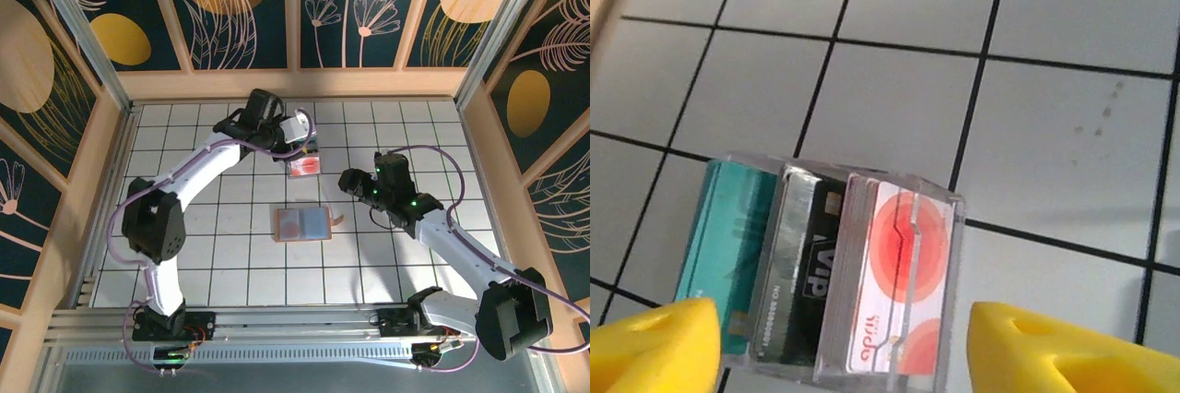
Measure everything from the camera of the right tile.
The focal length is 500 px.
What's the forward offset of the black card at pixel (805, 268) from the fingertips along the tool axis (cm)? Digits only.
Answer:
12.1
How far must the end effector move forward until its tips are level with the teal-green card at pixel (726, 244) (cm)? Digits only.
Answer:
12.7
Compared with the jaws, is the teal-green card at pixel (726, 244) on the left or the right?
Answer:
left
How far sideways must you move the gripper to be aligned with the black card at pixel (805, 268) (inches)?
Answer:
0.7 to the left
